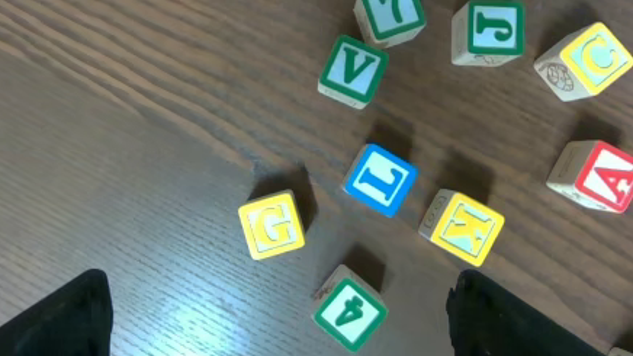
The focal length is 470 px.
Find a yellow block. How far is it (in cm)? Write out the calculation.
Location: (270, 223)
Edges: (264, 198), (279, 253)
Span in the image = √((279 − 264)² + (253 − 198)²) = 57 px
Physical span ≈ 3.0 cm
Distance from the camera = focal length × physical span / span in the image = 470 × 3.0 / 57 = 24.7 cm
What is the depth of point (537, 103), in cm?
28.0
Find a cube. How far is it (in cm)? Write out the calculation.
Location: (587, 60)
Edges: (563, 38), (604, 89)
Span in the image = √((604 − 563)² + (89 − 38)²) = 65 px
Physical span ≈ 3.4 cm
Distance from the camera = focal length × physical span / span in the image = 470 × 3.4 / 65 = 24.6 cm
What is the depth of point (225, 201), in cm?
28.8
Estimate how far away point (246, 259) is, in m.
0.285
